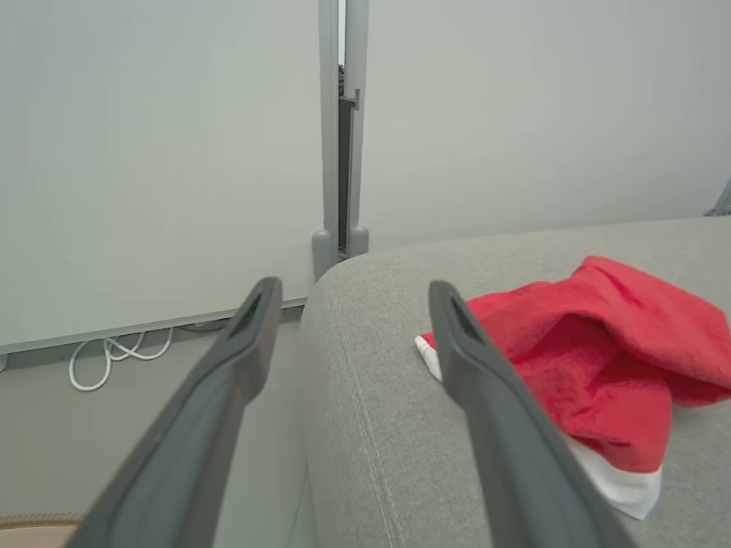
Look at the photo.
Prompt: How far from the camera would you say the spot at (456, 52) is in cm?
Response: about 62.4 cm

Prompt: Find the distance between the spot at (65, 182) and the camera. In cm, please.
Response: about 55.6 cm

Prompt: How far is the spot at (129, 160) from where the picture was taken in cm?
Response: about 57.0 cm

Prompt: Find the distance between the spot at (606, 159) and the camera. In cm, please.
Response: about 83.0 cm

